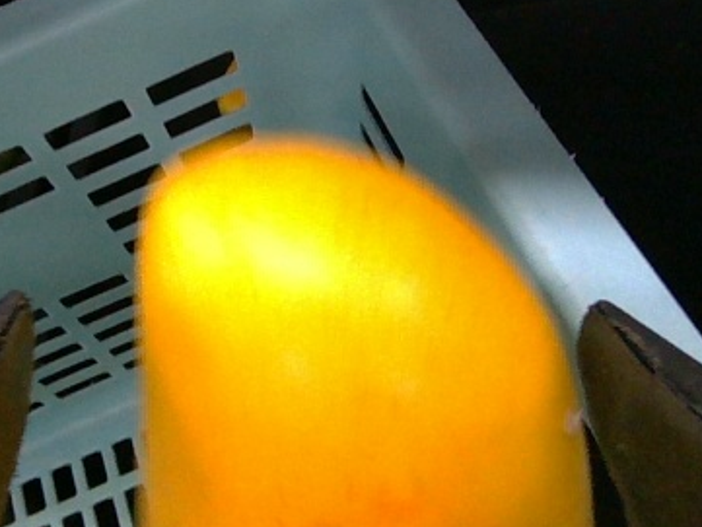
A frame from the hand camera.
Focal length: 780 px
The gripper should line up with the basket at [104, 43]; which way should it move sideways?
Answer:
left
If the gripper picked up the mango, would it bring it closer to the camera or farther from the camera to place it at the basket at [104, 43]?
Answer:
farther
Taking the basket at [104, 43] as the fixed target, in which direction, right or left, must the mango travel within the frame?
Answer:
left
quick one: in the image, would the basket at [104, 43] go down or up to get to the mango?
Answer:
down
